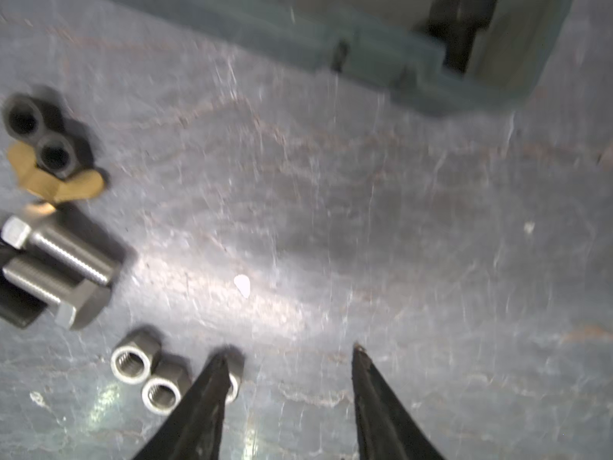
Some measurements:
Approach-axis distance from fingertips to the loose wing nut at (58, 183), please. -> 6.7 centimeters
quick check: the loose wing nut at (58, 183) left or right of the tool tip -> left
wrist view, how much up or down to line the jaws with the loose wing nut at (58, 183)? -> 4.5 centimeters up
